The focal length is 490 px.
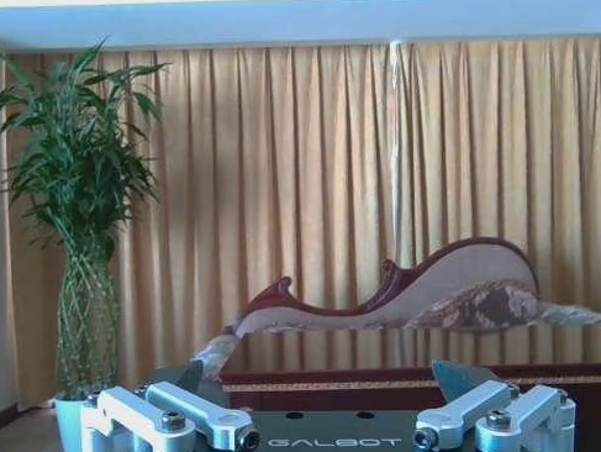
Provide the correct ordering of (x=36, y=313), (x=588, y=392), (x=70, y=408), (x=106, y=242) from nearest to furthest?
(x=588, y=392) → (x=70, y=408) → (x=106, y=242) → (x=36, y=313)

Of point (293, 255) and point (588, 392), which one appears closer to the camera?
point (588, 392)

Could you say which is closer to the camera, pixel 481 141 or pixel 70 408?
pixel 70 408

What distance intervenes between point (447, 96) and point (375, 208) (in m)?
0.882

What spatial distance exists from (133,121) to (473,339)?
2644 millimetres

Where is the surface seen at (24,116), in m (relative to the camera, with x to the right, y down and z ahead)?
(-1.376, -0.542, 2.423)

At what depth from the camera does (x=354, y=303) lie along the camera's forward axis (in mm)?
3169

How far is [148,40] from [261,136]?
2.834 ft

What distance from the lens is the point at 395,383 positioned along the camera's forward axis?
1.002 metres

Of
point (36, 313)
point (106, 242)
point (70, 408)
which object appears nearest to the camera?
point (70, 408)

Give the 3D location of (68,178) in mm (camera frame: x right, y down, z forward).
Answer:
(-1114, -227, 2329)

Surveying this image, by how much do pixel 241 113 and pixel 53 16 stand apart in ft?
3.801

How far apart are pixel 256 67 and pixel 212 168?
2.337ft

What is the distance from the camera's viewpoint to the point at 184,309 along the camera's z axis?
3.148 meters

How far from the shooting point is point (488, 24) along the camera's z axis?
112.22 inches

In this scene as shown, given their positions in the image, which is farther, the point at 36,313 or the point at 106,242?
the point at 36,313

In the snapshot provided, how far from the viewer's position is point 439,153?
323.1 cm

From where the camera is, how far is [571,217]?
126.05 inches

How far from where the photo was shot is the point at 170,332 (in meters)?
3.119

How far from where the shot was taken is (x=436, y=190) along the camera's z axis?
321.7 centimetres

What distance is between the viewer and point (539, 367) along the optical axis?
100.5 cm

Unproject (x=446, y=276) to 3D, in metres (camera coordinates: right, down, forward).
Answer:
(0.772, 0.268, 2.576)

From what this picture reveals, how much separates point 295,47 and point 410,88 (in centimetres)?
79.2
